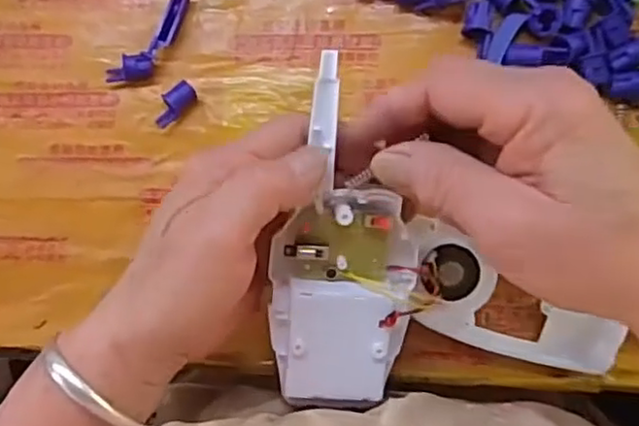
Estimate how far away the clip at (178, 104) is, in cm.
35.9
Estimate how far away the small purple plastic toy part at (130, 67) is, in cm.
36.3
